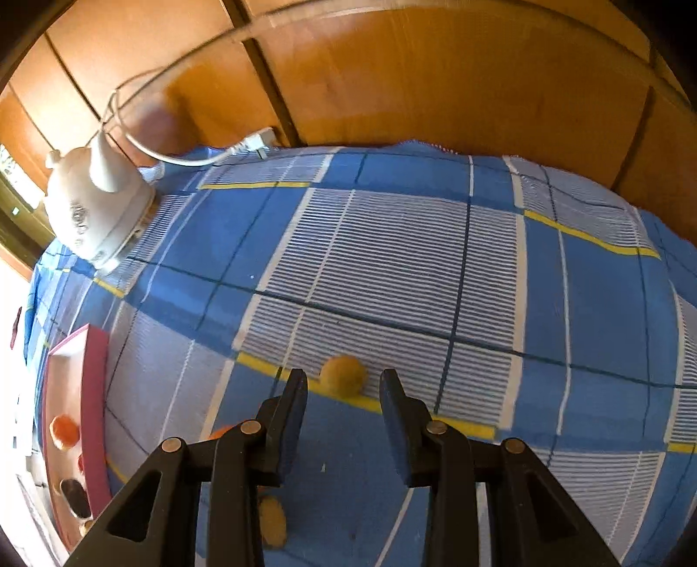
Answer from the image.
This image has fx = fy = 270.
1. What's the camera depth reading for point x=162, y=239 (inches)?
Approximately 9.7 in
2. point x=282, y=268 or point x=124, y=285 nearer to camera
Point x=282, y=268
3. Estimate the distance from the camera to point x=225, y=408. [inches]
Approximately 6.0 in
4. Which one is deeper in the image, point x=182, y=195 or point x=378, y=465?
Point x=182, y=195
5. Quick check: how far is point x=162, y=239 from point x=282, y=268 (inches)?
Approximately 7.0 in
